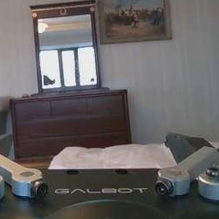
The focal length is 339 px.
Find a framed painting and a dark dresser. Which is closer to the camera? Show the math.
Framed painting: at (135, 14), depth ~ 377.0 cm
Dark dresser: at (69, 123), depth ~ 326.9 cm
Comparison: 326.9 < 377.0
Answer: dark dresser
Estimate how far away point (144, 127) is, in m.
3.711
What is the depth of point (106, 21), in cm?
377.4
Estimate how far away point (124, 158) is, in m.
1.508
